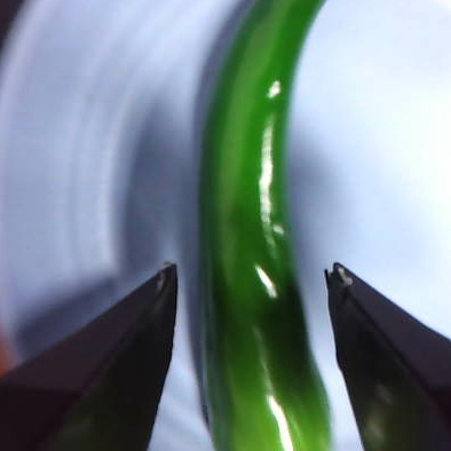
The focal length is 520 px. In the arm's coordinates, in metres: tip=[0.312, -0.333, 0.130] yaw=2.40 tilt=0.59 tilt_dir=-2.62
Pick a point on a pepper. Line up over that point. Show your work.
Pepper: at (264, 129)
Going straight down, the gripper lands at: (237, 282)
Error right in the picture ~ 0.010 m
Error up in the picture ~ 0.048 m
Picture right, in the arm's axes = (cos(yaw), sin(yaw)) = (cos(2.40), sin(2.40)) = (-0.737, 0.675)
Picture up, in the arm's axes = (-sin(yaw), cos(yaw)) = (-0.675, -0.737)
Move = error right * picture right + error up * picture up = 0.010 * (-0.737, 0.675) + 0.048 * (-0.675, -0.737) = (-0.040, -0.029) m
Goal = tip + move = (0.312, -0.333) + (-0.040, -0.029) = (0.272, -0.362) m
Length of the move = sqrt((-0.040)**2 + (-0.029)**2) = 0.049 m
Lined up before the move (within 0.02 m)? 0.049 >= 0.02, so no
